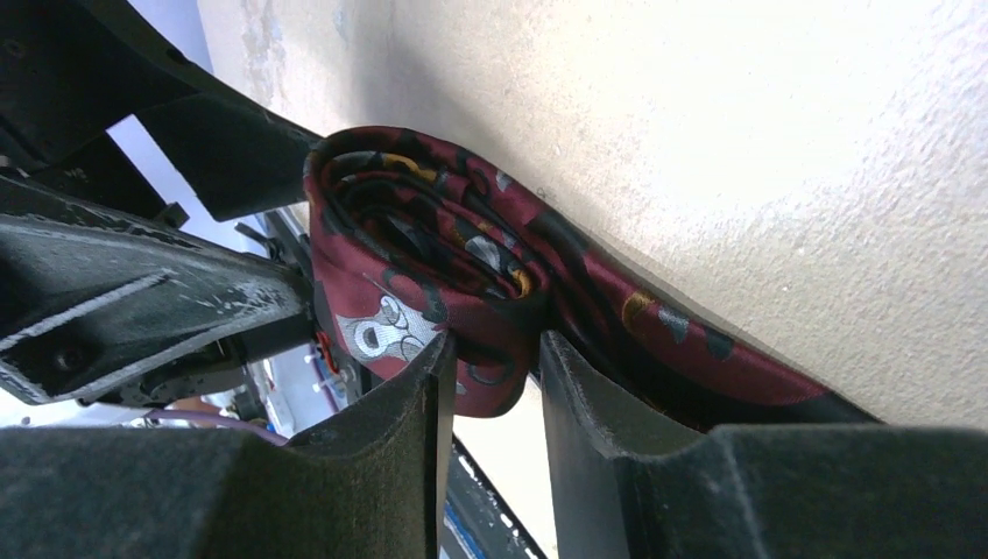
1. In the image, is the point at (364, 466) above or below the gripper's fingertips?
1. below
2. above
1
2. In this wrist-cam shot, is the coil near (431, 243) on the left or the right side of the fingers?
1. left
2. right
1
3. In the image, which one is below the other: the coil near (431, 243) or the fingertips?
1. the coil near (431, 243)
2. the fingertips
2
